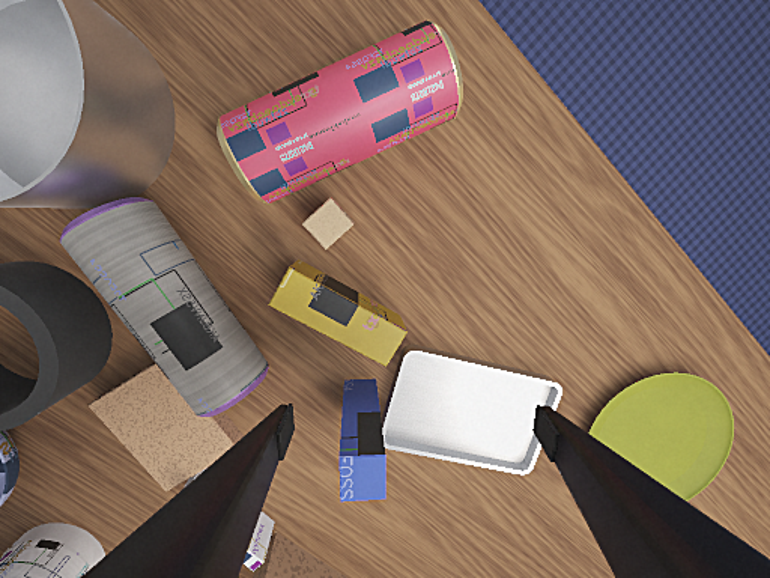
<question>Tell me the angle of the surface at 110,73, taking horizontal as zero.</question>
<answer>90°</answer>
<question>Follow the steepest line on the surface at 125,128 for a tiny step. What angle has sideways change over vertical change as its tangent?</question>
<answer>0°</answer>
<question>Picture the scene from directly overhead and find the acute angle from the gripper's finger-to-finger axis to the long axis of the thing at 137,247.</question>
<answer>60°</answer>
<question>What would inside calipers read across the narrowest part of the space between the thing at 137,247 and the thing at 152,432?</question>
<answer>0.7 centimeters</answer>
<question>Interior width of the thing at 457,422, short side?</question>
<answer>7.5 centimeters</answer>
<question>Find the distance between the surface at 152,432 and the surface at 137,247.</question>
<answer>13.9 centimeters</answer>
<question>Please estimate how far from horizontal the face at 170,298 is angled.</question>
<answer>32°</answer>
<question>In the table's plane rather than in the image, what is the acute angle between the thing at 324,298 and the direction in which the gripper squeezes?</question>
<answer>31°</answer>
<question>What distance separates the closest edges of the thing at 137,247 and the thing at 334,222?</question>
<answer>7.4 centimeters</answer>
